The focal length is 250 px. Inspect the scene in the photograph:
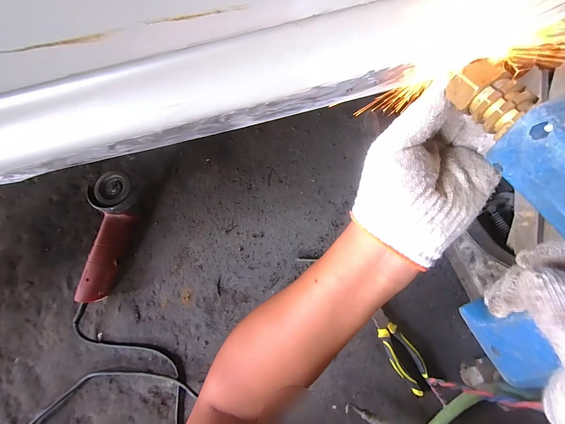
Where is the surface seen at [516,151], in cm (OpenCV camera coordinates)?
(11.7, -3.1, 12.5)

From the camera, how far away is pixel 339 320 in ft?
0.682

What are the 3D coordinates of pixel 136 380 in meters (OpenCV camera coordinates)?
(-0.309, 0.356, 0.525)

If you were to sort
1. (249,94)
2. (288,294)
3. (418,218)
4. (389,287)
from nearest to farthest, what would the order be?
(249,94) → (418,218) → (389,287) → (288,294)

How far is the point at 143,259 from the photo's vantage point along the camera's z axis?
58.1 centimetres

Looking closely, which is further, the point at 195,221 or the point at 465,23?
the point at 195,221

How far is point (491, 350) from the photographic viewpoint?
188 millimetres

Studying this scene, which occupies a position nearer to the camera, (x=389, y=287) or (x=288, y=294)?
(x=389, y=287)

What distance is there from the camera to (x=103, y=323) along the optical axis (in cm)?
55.2

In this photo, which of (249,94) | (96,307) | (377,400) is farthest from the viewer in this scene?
(96,307)

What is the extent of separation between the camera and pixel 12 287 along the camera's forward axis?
1.906 feet

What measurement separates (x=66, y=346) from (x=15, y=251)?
0.819 ft

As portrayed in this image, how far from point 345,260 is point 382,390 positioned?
45.7 cm

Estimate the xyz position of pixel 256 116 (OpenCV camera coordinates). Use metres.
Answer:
(-0.019, -0.069, 0.179)

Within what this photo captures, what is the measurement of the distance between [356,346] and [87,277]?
0.581 metres

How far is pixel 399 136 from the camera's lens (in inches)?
6.92

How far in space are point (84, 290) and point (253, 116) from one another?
570mm

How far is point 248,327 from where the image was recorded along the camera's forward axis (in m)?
0.247

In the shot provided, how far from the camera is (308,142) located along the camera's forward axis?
26.61 inches

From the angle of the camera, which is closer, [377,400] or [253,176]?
[377,400]

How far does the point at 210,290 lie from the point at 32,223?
478mm

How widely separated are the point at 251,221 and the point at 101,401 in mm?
476

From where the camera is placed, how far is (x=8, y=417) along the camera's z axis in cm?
50.8
